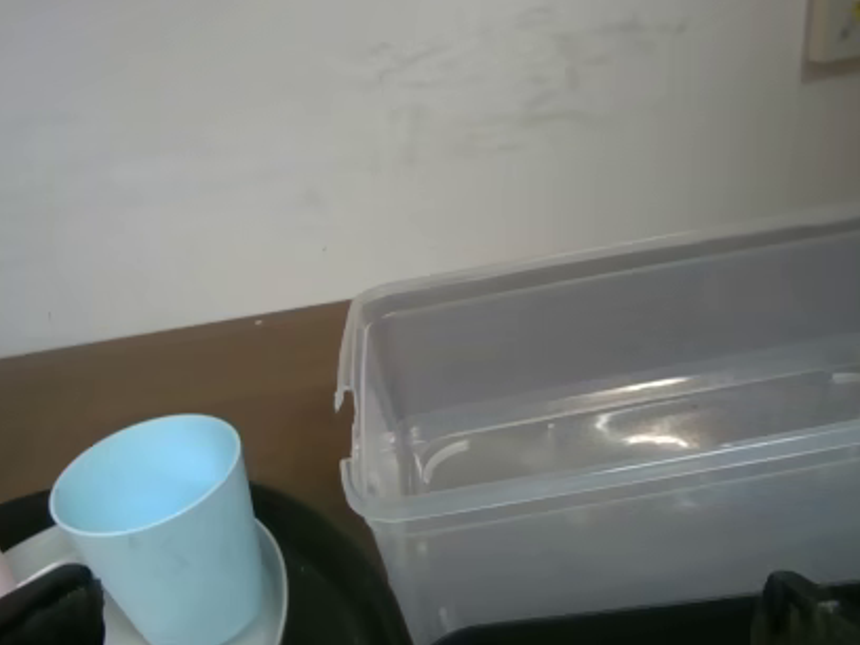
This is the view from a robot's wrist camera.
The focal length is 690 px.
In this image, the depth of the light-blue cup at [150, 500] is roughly 31.3 centimeters.
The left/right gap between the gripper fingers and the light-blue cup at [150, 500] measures 12.6 centimeters left.
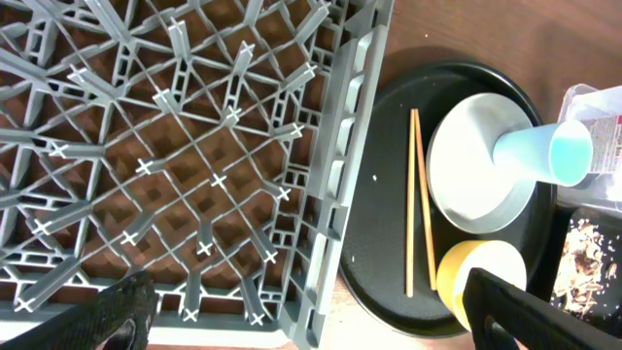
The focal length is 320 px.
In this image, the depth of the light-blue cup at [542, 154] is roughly 36.6 centimeters.
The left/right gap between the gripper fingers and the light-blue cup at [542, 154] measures 27.1 centimeters right.
